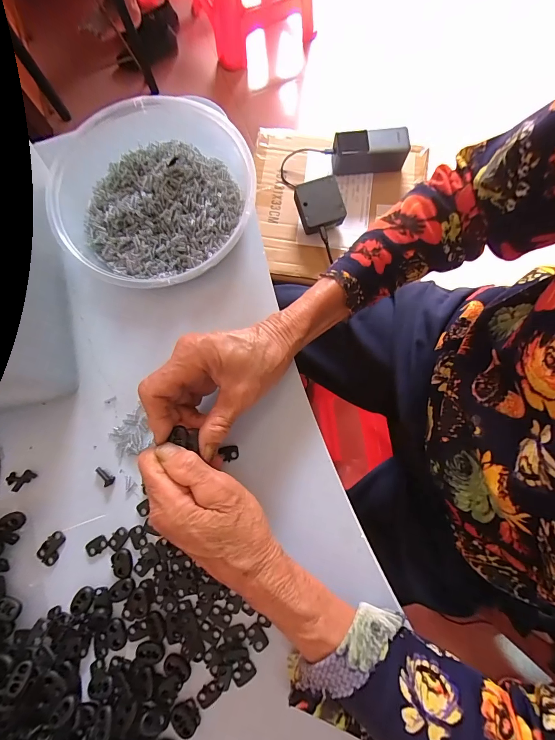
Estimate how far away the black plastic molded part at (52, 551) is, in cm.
28.0
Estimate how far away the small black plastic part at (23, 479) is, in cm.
29.2
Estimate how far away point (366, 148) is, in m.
0.578
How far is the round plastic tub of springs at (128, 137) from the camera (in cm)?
32.2
